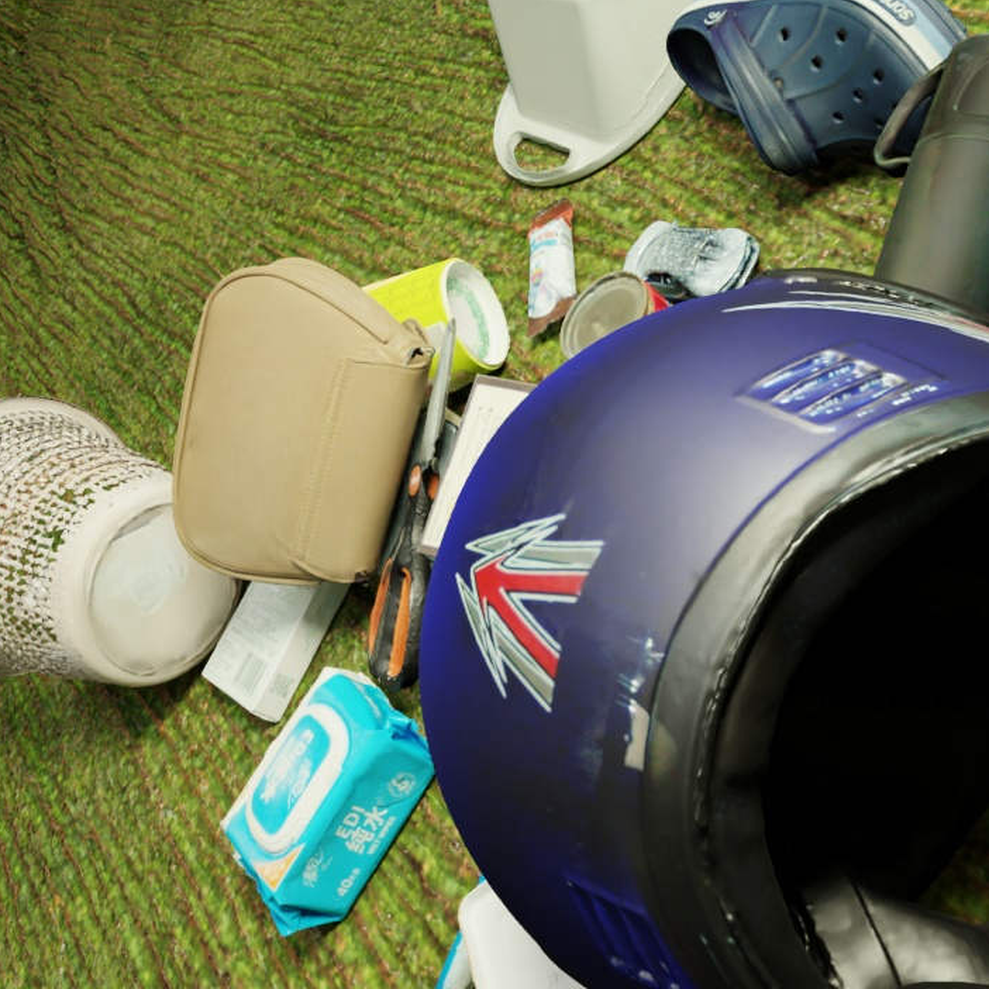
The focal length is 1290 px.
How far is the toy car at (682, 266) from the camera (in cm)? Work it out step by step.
Opposite edges: (625, 258), (754, 271)
Physical size: about 7.9 cm
Apparent size = sqrt((754 - 625)^2 + (271 - 258)^2) = 130 px
Depth = focal length * physical size / apparent size = 1290 * 7.9 / 130 = 78.4 cm
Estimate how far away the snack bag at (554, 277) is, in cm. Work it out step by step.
Opposite edges: (553, 204), (551, 324)
Physical size: about 8.2 cm
Apparent size = sqrt((553 - 551)^2 + (324 - 204)^2) = 120 px
Depth = focal length * physical size / apparent size = 1290 * 8.2 / 120 = 88.1 cm
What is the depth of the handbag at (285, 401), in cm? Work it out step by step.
Opposite edges: (300, 258), (300, 583)
Physical size: about 20.7 cm
Apparent size = 583 - 258 = 325 px
Depth = focal length * physical size / apparent size = 1290 * 20.7 / 325 = 82.2 cm
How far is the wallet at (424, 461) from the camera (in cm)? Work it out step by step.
Opposite edges: (448, 396), (388, 566)
Physical size: about 11.7 cm
Apparent size = sqrt((448 - 388)^2 + (566 - 396)^2) = 180 px
Depth = focal length * physical size / apparent size = 1290 * 11.7 / 180 = 83.8 cm
